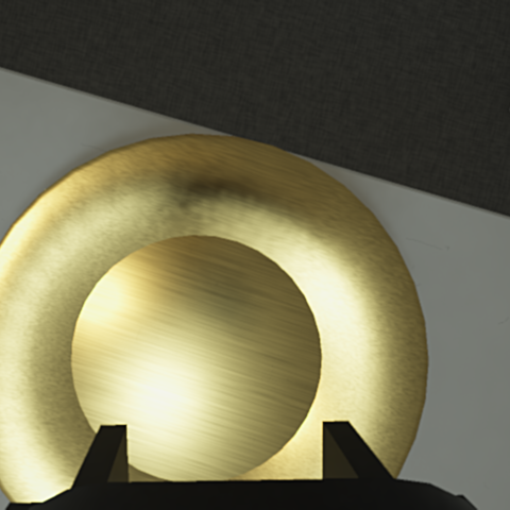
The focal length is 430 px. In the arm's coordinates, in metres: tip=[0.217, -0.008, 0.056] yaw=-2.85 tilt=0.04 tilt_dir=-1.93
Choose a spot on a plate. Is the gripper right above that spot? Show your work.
Plate: at (192, 321)
Where the gripper would land: (206, 351)
Error right in the picture ~ -0.007 m
Error up in the picture ~ 0.017 m
Picture right, in the arm's axes = (cos(yaw), sin(yaw)) = (cos(-2.85), sin(-2.85)) = (-0.958, -0.287)
Picture up, in the arm's axes = (-sin(yaw), cos(yaw)) = (0.287, -0.958)
Move = error right * picture right + error up * picture up = -0.007 * (-0.958, -0.287) + 0.017 * (0.287, -0.958) = (0.012, -0.014) m
Target = tip + move = (0.217, -0.008) + (0.012, -0.014) = (0.229, -0.022) m
Distance to move = sqrt(0.012**2 + (-0.014)**2) = 0.018 m
Lined up (within 0.02 m)? 0.018 < 0.02, so yes
